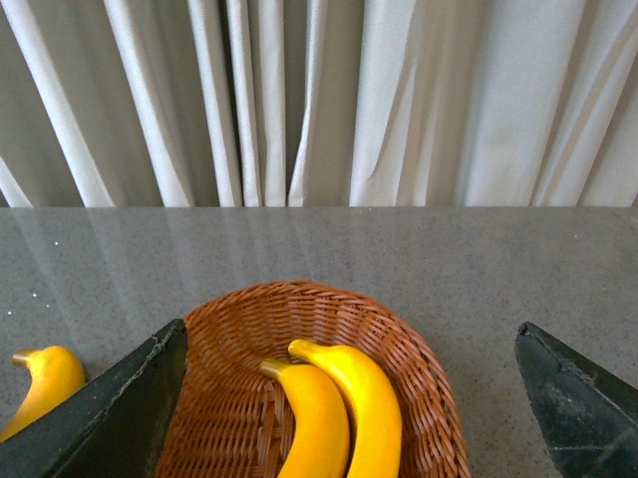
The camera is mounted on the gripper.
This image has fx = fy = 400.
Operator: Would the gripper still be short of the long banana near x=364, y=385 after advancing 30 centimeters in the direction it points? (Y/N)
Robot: N
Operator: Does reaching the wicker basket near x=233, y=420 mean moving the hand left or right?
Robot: left
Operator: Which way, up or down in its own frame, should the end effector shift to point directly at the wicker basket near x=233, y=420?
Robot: down
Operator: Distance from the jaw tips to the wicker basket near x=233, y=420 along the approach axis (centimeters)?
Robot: 12.9
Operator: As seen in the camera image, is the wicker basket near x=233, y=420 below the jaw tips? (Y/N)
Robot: Y
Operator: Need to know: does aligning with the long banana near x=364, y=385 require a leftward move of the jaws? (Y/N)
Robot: N
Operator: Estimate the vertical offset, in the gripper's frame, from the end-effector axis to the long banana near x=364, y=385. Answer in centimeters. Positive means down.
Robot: 16.5
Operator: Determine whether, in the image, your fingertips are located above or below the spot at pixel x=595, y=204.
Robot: below
